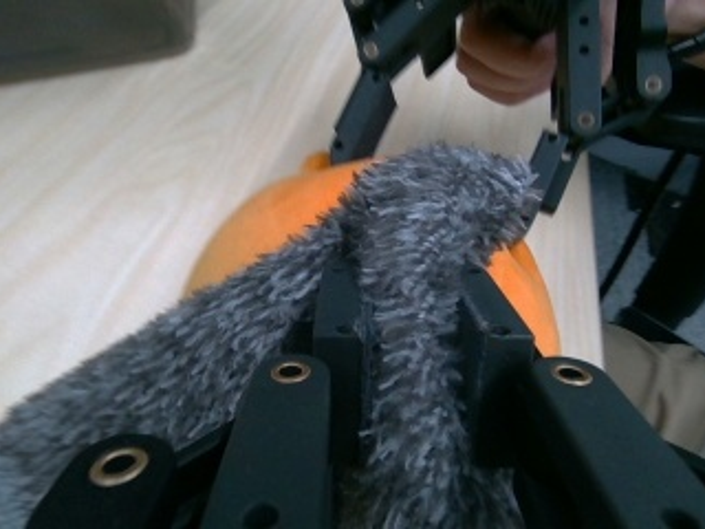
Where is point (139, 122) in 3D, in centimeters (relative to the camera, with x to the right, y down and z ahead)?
(-12.4, -8.3, 28.1)

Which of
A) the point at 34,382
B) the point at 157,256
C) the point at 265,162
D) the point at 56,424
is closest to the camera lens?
the point at 56,424

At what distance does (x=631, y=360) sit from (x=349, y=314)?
0.342 metres

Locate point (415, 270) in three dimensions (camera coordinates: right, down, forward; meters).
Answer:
(0.012, 0.001, 0.089)

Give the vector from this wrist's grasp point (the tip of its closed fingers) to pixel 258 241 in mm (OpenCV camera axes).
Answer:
(-36, -14, 14)

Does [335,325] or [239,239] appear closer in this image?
[335,325]

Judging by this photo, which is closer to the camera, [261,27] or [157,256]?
[157,256]

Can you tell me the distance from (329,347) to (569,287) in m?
0.217

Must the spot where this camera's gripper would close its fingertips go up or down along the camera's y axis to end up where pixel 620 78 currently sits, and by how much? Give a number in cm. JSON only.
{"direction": "up", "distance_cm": 6.8}

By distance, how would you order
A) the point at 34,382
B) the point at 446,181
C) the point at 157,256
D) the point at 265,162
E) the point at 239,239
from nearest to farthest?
the point at 446,181
the point at 239,239
the point at 34,382
the point at 157,256
the point at 265,162

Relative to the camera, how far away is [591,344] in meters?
0.236

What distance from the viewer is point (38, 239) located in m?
0.222

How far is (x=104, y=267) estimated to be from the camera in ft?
0.717

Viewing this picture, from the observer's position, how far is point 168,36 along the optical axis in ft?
1.021

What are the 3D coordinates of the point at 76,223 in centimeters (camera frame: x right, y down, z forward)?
(-13.3, -2.0, 23.1)

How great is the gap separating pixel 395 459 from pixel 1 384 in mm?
177

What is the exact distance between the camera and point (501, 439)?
7.7cm

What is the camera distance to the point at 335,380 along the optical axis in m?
0.076

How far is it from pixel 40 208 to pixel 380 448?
22.8cm

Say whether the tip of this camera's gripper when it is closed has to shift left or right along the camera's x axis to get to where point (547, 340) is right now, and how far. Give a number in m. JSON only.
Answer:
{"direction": "right", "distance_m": 0.038}

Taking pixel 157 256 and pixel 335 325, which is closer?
pixel 335 325

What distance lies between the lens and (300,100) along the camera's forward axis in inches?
12.55

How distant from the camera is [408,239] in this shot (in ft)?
0.307

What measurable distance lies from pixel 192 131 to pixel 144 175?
0.145ft

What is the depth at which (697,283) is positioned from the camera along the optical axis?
449 millimetres

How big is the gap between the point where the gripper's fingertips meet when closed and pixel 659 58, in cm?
11.4
